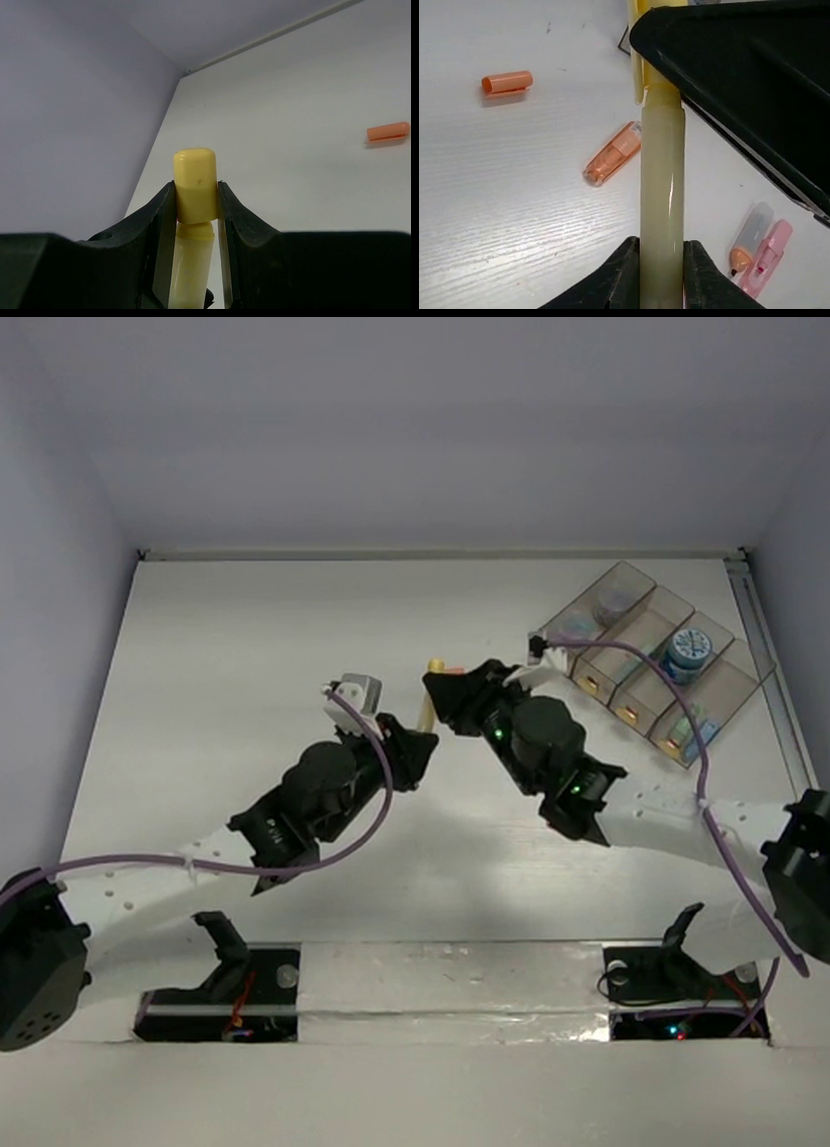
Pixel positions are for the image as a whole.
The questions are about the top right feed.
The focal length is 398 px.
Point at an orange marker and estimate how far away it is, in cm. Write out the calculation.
Pixel: (612, 153)
Endpoints: (606, 145), (623, 163)
Span in the image = √((623 − 606)² + (163 − 145)²) = 25 px
Physical span ≈ 2.4 cm
Depth = focal length × physical span / span in the image = 398 × 2.4 / 25 = 38.2 cm
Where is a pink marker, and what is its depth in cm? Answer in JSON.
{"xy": [768, 255], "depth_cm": 41.1}
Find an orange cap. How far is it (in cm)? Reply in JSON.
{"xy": [506, 83], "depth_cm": 33.7}
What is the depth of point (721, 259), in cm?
39.2
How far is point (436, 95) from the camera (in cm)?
32.0
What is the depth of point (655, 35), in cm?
11.0
